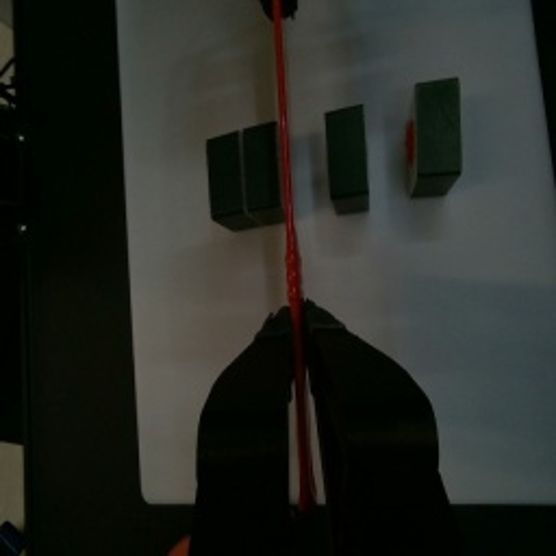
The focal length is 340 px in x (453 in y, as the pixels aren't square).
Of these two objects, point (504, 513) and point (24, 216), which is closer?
point (504, 513)

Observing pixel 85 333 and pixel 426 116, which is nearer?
pixel 426 116

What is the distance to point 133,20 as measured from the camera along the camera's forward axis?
26.2cm

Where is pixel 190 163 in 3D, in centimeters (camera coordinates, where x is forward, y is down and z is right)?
(24.2, -6.1, -6.5)

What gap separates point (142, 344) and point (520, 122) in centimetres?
26.2

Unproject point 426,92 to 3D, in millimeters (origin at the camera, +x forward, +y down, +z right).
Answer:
(165, -68, 72)

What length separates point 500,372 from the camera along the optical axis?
0.609 ft

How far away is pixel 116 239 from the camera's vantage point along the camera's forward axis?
0.255 metres

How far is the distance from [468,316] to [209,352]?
161 millimetres

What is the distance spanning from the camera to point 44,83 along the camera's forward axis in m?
0.282

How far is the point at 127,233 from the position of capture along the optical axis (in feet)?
0.831

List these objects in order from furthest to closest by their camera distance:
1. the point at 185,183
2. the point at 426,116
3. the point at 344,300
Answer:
the point at 185,183, the point at 344,300, the point at 426,116

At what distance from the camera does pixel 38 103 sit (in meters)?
0.283

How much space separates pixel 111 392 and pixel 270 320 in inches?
7.34

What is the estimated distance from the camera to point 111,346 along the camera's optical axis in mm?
252

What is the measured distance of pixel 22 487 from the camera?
0.265 meters

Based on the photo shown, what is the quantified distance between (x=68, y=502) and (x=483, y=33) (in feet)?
1.210

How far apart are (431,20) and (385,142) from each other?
0.061 m

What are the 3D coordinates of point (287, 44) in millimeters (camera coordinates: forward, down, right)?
(228, -118, 5)

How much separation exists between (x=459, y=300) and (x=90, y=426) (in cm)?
26.3

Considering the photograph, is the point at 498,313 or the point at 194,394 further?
the point at 194,394

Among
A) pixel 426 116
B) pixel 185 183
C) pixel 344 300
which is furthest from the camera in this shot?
pixel 185 183

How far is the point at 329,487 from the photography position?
0.102 meters
